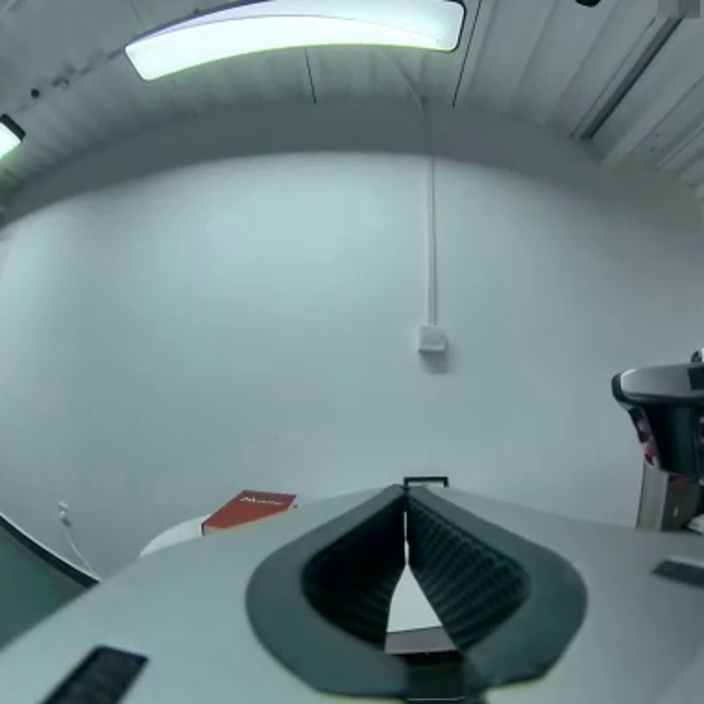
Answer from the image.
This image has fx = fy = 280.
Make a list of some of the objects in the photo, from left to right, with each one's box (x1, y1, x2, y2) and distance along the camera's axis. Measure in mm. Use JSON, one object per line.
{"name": "red box", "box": [201, 490, 296, 536], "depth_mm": 656}
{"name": "white wall socket", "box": [418, 325, 447, 355], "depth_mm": 937}

